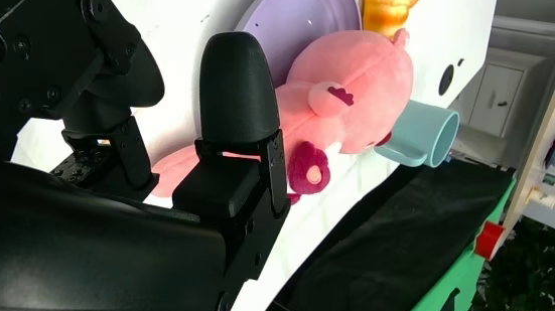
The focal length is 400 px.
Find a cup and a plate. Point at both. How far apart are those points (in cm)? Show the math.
Cup: pixel (424, 133), depth: about 48.8 cm
Plate: pixel (309, 4), depth: about 35.5 cm
Difference in the image plane: about 20.1 cm
Depth difference = 48.8 - 35.5 = 13.3 cm
Straight-line distance = sqrt(difference in the image plane^2 + depth difference^2) = sqrt(20.1^2 + 13.3^2) = 24.1 cm
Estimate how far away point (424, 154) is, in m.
0.49
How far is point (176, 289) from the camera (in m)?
0.08
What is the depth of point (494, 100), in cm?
186.8
